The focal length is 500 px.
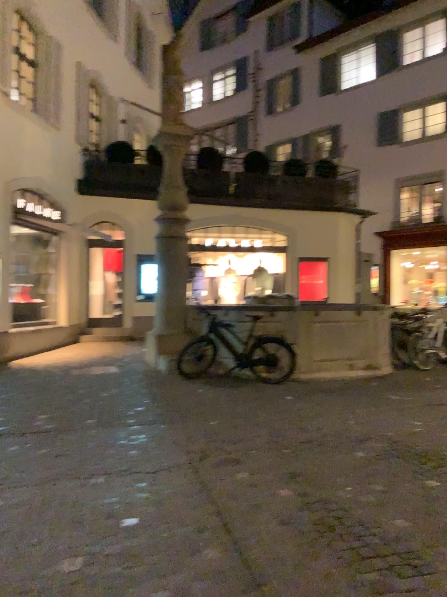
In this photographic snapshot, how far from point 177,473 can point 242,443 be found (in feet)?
3.03

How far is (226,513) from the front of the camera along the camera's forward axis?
9.57 feet

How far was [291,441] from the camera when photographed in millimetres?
4434

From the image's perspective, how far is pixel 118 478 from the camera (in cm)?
348

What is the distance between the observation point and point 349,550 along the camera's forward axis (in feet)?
8.27

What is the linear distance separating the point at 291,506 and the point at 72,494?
55.1 inches

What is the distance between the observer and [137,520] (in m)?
2.82

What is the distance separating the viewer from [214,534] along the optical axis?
8.73 feet

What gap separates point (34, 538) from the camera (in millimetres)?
2619

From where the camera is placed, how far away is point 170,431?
470 centimetres

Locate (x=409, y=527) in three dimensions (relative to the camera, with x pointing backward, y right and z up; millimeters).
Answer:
(-2771, 1047, -1313)

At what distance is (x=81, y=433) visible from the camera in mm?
4598

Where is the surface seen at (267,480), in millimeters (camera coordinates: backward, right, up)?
(-3451, 315, -1310)

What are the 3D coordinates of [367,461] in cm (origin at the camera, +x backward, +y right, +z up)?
(-384, 113, -132)
